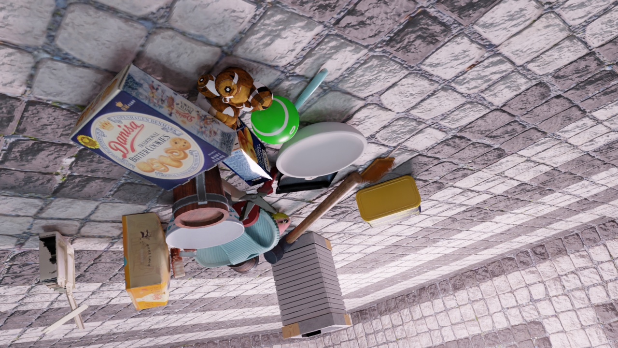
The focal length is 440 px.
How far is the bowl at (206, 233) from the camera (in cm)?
83.9
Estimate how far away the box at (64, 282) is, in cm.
84.1
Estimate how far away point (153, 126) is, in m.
0.511
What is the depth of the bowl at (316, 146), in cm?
71.6
